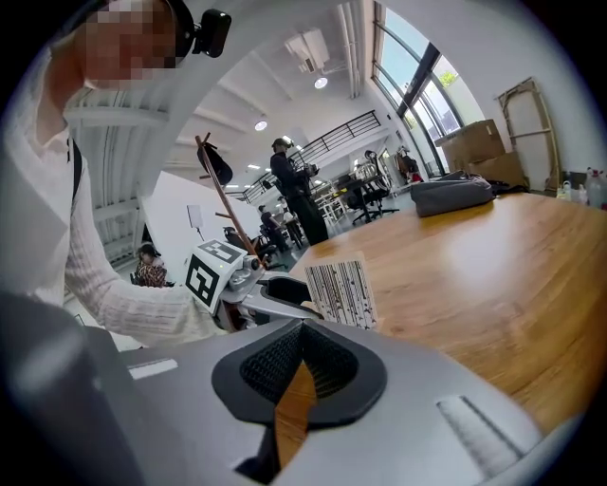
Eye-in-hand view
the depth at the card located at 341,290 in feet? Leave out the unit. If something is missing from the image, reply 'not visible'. 0.5
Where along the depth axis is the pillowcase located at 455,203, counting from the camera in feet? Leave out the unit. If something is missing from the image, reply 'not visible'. not visible
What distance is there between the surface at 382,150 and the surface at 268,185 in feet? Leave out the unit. 18.7
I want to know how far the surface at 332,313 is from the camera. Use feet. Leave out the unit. 0.6
